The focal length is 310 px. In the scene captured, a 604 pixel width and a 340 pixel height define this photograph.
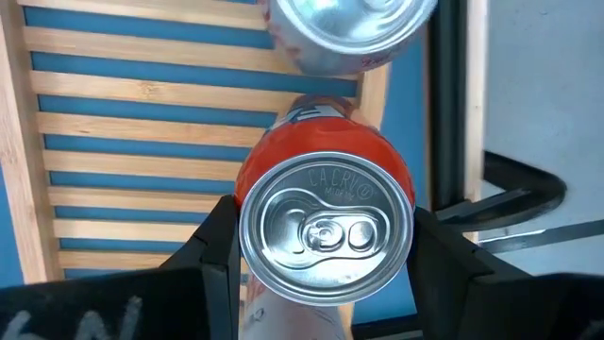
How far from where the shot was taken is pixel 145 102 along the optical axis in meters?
0.213

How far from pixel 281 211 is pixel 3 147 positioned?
21.9 cm

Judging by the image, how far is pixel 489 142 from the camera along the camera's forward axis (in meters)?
1.113

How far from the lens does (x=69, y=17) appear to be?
0.195 m

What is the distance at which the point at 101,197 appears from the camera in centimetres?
22.8

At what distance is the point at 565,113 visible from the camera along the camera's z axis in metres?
1.110

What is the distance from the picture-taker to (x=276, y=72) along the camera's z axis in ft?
0.707

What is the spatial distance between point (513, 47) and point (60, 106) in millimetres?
1264

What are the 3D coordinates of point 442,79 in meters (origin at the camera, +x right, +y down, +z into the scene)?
(0.100, -0.066, 0.220)

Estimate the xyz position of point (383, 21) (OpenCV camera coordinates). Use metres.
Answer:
(0.025, -0.047, 0.096)

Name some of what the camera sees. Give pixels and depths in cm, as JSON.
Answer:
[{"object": "orange-red can", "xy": [325, 231], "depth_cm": 9.4}]

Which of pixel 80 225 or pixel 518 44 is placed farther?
pixel 518 44

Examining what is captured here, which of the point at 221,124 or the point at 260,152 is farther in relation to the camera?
the point at 221,124

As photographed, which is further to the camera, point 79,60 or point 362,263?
point 79,60

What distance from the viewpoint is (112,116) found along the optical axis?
0.704 feet

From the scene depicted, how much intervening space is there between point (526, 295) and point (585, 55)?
1437mm

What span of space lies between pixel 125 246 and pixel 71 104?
11.2 cm

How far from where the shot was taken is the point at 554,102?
1.094 metres
